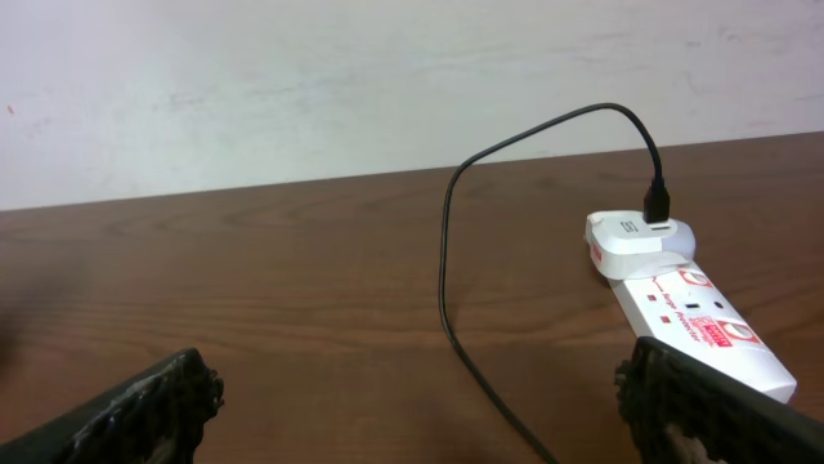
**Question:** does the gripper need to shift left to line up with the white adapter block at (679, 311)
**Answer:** no

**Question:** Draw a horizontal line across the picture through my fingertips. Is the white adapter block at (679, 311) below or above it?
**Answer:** above

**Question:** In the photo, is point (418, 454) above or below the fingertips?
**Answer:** below

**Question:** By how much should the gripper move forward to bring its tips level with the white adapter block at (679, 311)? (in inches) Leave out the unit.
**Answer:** 6.5

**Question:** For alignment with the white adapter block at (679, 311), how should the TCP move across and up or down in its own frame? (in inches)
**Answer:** right: 7.3 / down: 3.9

